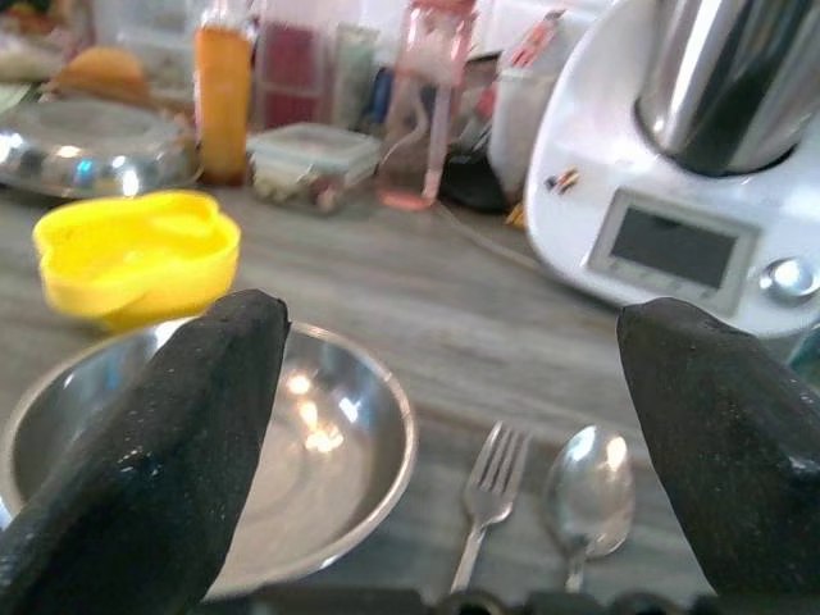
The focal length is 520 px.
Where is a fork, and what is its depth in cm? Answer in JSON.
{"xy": [493, 481], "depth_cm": 25.3}
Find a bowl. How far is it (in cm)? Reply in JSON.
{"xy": [337, 461], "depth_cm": 23.4}
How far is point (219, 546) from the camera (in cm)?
7.0
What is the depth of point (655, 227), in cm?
44.8
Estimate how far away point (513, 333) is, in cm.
39.1
